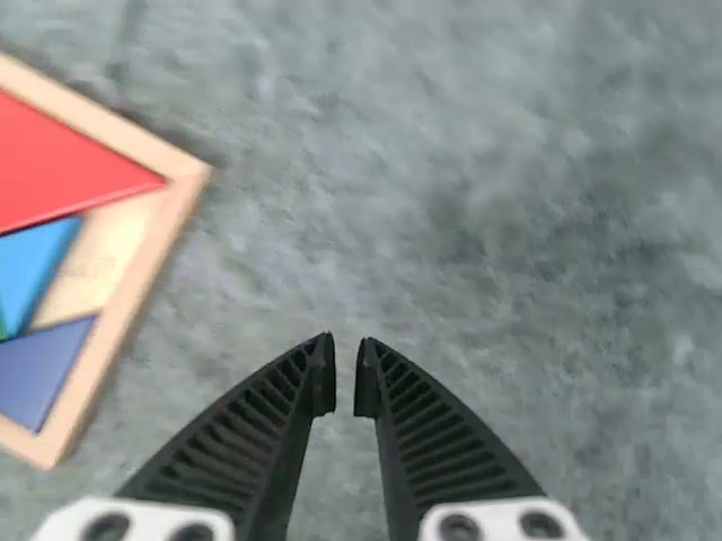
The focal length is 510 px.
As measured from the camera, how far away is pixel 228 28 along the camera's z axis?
183 millimetres

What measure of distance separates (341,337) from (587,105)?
122 mm

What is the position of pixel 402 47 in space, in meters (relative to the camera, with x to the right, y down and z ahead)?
(0.011, -0.080, 0.183)

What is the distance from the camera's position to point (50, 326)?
0.183 meters

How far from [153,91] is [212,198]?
0.143 ft

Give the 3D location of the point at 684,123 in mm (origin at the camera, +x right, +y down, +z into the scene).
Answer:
(111, -53, 182)

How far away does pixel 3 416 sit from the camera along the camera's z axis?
18.0 centimetres

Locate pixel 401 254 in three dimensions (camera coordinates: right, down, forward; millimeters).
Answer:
(10, -6, 185)

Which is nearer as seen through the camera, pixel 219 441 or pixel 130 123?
pixel 219 441

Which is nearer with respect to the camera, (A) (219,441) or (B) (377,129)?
(A) (219,441)

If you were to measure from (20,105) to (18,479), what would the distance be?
137mm

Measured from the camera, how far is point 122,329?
179 mm

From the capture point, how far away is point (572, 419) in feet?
0.612

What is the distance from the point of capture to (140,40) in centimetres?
18.4

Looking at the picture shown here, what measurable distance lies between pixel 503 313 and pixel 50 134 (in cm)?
17.2

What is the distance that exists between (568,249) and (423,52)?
0.088 metres

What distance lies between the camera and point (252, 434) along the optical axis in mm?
93

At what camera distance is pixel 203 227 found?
7.29 inches

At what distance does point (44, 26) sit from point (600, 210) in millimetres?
212

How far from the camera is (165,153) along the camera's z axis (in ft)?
0.581
